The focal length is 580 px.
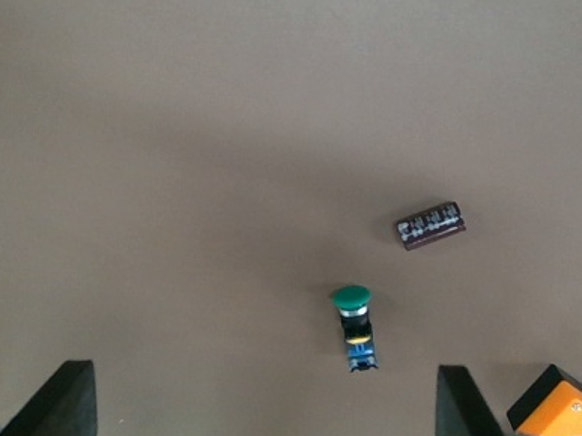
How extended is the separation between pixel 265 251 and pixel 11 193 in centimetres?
26.8

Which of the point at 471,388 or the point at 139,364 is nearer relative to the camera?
the point at 471,388

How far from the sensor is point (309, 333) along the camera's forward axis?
0.622m

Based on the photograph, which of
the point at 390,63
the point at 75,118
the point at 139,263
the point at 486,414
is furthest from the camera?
the point at 139,263

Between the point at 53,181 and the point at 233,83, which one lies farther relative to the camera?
the point at 53,181

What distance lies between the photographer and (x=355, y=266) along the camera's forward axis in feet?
1.956

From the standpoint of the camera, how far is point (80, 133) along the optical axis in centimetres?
58.1

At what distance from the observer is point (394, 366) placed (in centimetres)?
62.4

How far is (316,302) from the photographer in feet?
2.005

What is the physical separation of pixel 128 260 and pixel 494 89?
15.91 inches

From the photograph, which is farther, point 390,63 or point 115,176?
point 115,176

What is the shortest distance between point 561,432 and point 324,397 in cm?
23.8

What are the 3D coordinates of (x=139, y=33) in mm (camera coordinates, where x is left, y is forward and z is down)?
(145, 548, -176)

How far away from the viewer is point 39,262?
2.049 feet

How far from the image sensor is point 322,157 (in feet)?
1.859

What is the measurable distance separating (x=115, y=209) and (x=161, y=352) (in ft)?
0.536

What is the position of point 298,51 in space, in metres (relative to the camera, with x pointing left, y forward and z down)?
(-0.007, 0.540, -0.157)

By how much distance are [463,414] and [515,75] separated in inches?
18.63

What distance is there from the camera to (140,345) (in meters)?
0.642

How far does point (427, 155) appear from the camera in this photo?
55.8 centimetres

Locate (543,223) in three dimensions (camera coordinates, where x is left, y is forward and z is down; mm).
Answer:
(-249, 567, 5)

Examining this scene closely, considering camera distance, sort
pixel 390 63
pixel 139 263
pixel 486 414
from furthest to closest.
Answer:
pixel 139 263 → pixel 390 63 → pixel 486 414

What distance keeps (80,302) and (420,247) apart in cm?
36.2
